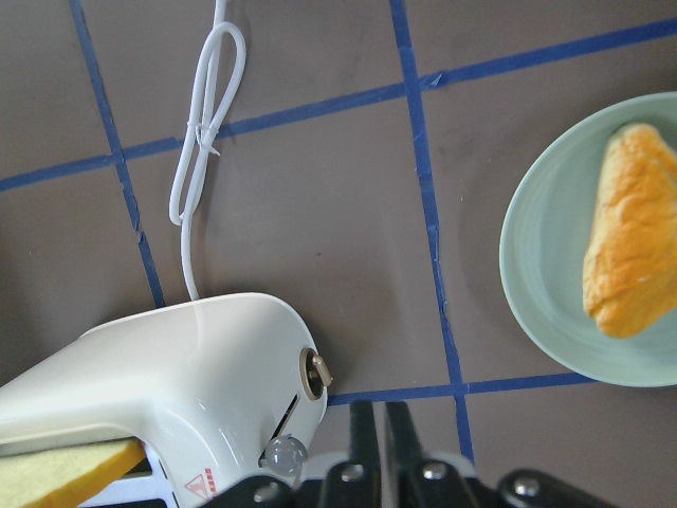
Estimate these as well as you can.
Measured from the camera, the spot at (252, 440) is 280 mm away.
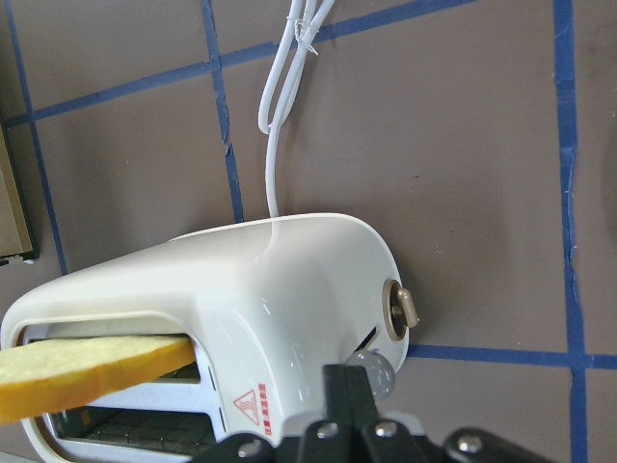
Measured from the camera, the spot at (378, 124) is 314 mm away.
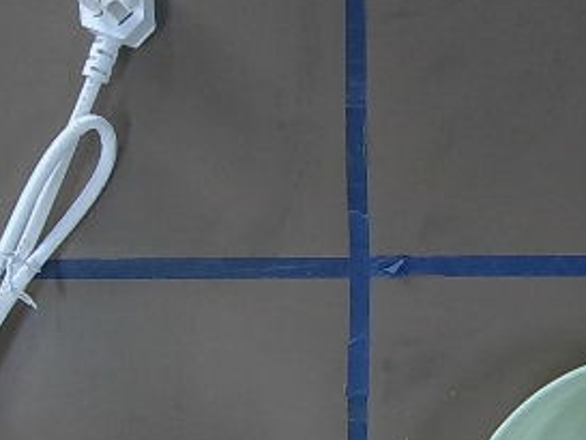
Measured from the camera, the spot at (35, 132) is 487 mm away.
